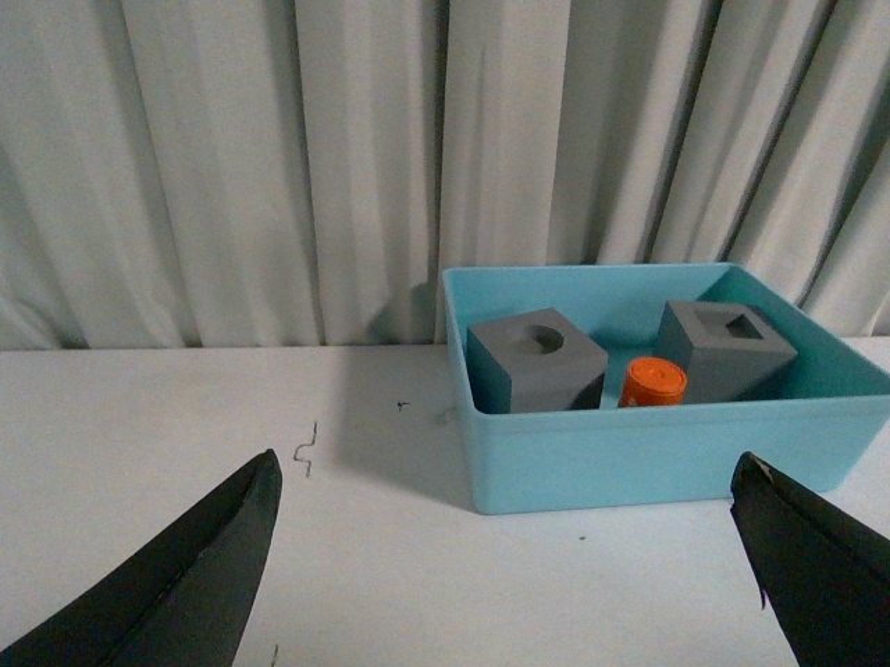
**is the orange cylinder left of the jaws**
no

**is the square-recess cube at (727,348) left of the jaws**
no

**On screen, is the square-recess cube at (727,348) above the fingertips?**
Yes.

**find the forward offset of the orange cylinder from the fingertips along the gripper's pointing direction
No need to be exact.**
28 centimetres from the fingertips.

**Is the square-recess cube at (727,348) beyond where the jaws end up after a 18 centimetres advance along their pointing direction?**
yes

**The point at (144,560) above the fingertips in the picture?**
No.

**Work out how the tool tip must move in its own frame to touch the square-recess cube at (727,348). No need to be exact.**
It's 23 centimetres right, 17 centimetres down and 32 centimetres forward in the gripper's frame.

